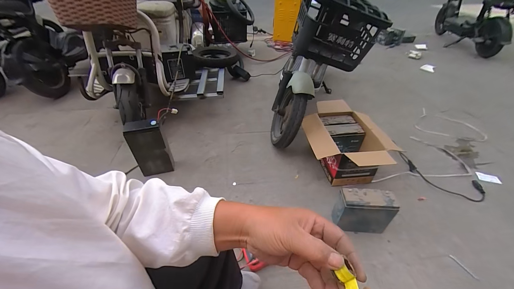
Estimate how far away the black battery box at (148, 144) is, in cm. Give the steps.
Endpoints: (138, 120), (160, 173)
Real size ~ 25.7 cm
Apparent size = sqrt((160 - 138)**2 + (173 - 120)**2) = 57 px
Focal length ~ 220 px
Distance = focal length * real size / apparent size = 220 * 25.7 / 57 = 99.2 cm
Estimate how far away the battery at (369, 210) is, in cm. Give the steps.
Endpoints: (333, 207), (398, 212)
Real size ~ 23.9 cm
Apparent size = sqrt((398 - 333)**2 + (212 - 207)**2) = 65 px
Distance = focal length * real size / apparent size = 220 * 23.9 / 65 = 80.9 cm
